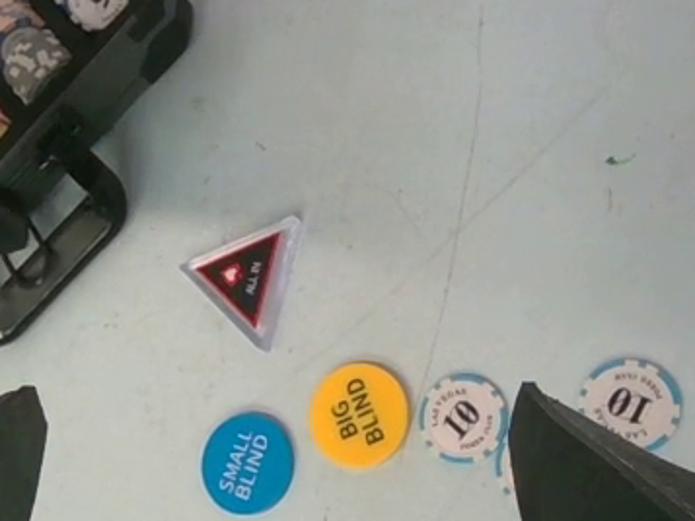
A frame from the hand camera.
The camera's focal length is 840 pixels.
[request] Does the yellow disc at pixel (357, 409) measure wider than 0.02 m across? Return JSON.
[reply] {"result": true}
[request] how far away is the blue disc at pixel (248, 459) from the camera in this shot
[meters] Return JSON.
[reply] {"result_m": 0.421}
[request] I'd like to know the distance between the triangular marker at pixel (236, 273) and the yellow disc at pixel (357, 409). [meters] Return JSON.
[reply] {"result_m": 0.103}
